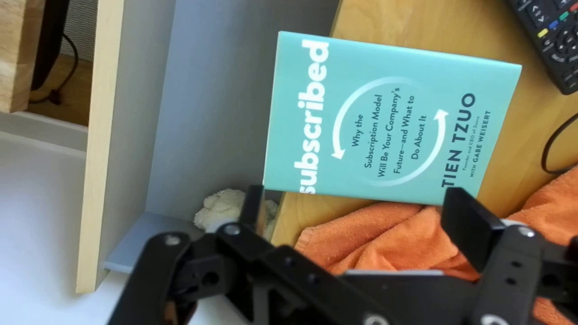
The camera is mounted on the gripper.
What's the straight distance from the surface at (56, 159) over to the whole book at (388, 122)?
I'd say 0.947 m.
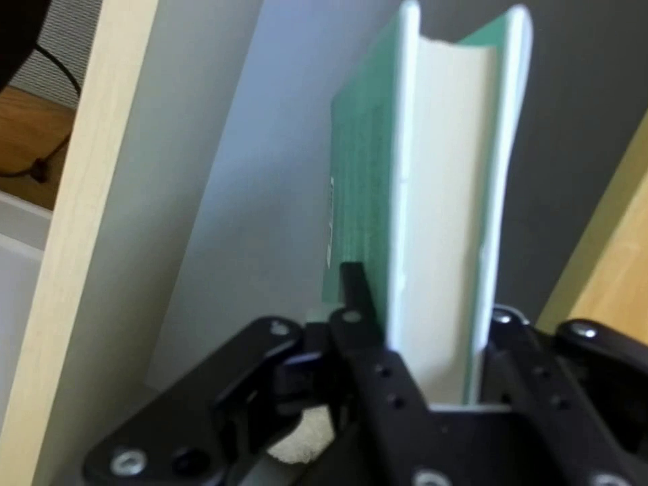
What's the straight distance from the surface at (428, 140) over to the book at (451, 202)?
I'd say 0.016 m.
